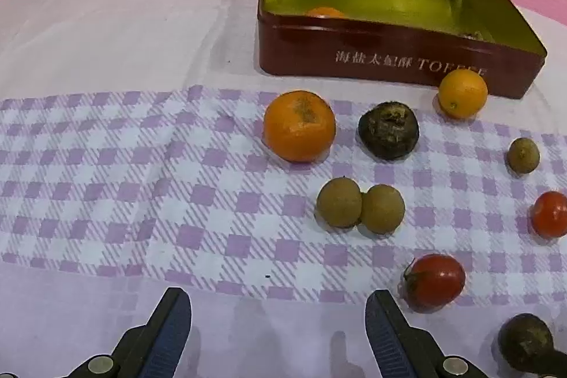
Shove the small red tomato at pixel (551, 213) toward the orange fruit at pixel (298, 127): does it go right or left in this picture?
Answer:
Left
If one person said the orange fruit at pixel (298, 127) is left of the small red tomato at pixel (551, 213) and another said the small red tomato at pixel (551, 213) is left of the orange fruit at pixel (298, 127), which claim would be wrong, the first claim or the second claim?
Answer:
The second claim
